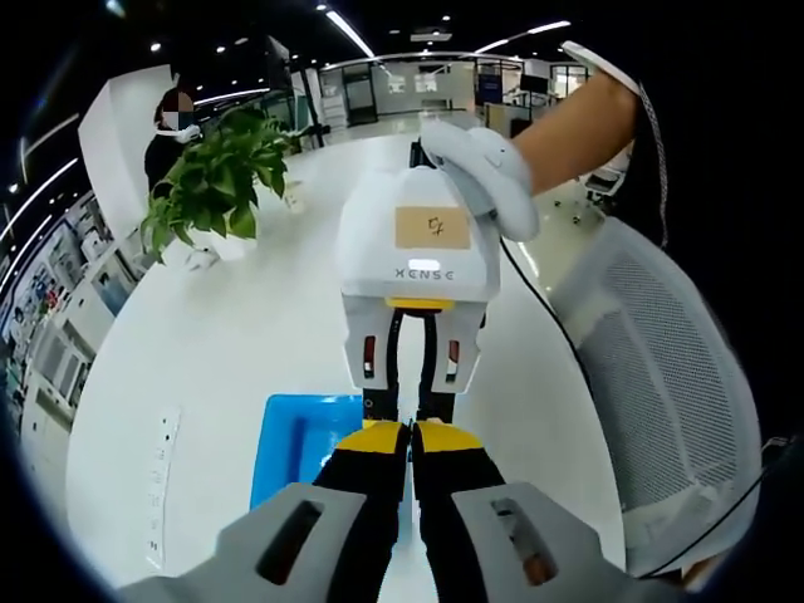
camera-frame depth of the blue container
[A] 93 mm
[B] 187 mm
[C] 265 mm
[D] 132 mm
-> [C]
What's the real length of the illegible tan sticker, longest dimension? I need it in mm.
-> 25 mm
